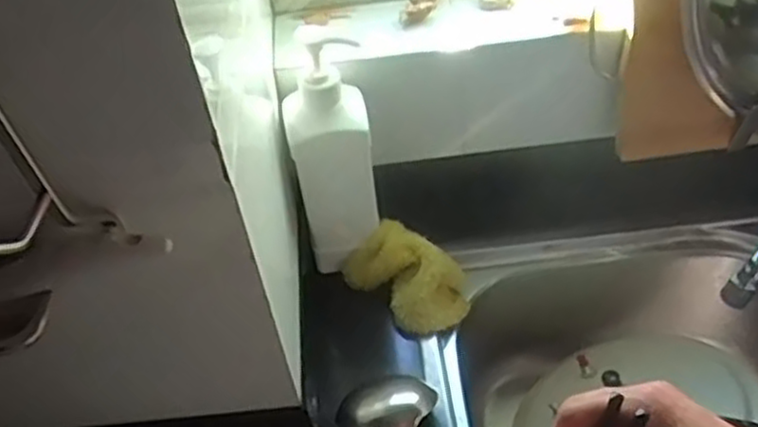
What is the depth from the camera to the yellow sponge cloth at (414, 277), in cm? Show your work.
Edge pixels: (364, 240), (460, 322)
Real size across the view ≈ 13.3 cm
Size in pixels = √((460 − 364)² + (322 − 240)²) = 126 px
Focal length ≈ 760 px
Distance from the camera = focal length × real size ÷ size in pixels = 760 × 13.3 ÷ 126 = 80.2 cm
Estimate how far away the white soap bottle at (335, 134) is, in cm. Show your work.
Edge pixels: (307, 25), (337, 272)
Real size across the view ≈ 24.4 cm
Size in pixels = √((337 − 307)² + (272 − 25)²) = 249 px
Distance from the camera = focal length × real size ÷ size in pixels = 760 × 24.4 ÷ 249 = 74.5 cm
